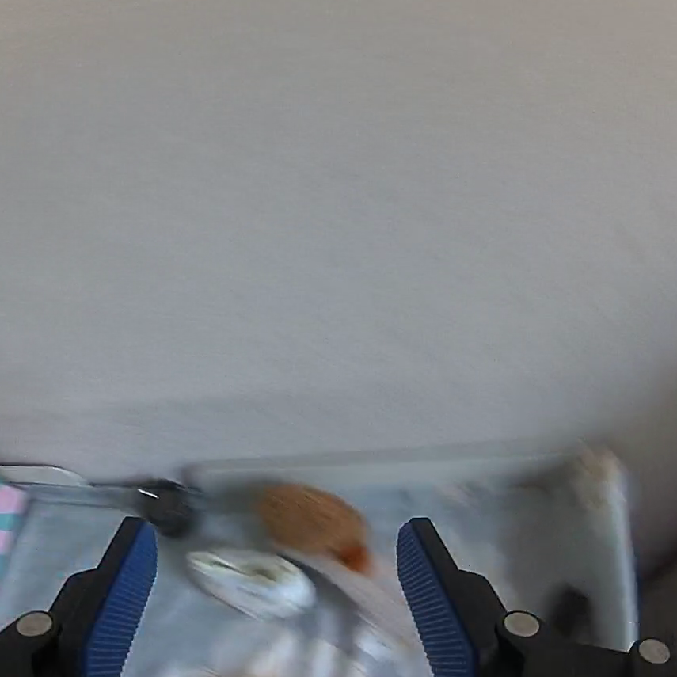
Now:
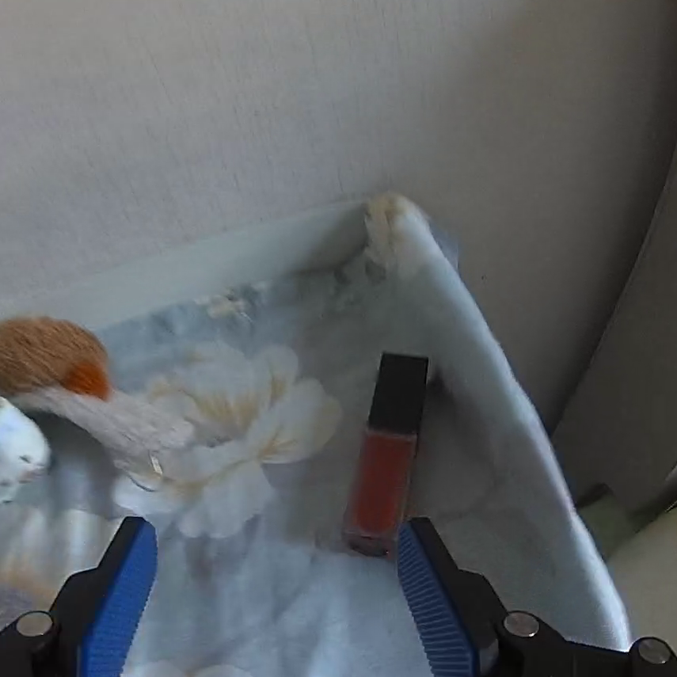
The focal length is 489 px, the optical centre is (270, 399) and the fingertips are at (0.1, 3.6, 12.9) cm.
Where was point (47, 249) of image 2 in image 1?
[329, 428]
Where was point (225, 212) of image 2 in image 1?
[477, 435]
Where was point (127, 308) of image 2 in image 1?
[382, 480]
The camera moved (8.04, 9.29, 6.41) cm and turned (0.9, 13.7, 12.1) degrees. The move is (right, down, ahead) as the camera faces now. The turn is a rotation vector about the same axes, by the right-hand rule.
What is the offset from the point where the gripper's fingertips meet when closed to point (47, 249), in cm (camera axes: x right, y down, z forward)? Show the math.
Same point in image 1: (329, 428)
Lens distortion: too large to triangulate
Depth by eye ≈ 20.2 cm
Right of the camera ≈ -10.3 cm
Down from the camera ≈ -6.9 cm
Offset = (right, down, depth) − fingertips = (-10.3, -6.9, 20.2) − (0.1, 3.6, 12.9) = (-10.4, -10.5, 7.3) cm
Between the fingers? no
